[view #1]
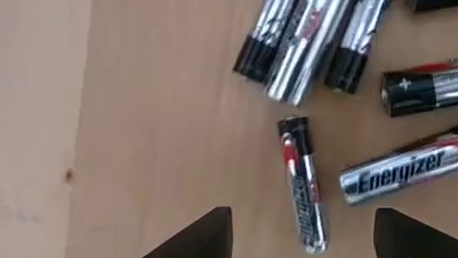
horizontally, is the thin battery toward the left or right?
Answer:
right
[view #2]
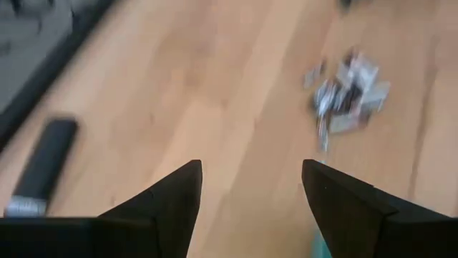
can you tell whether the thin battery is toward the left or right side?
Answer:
left
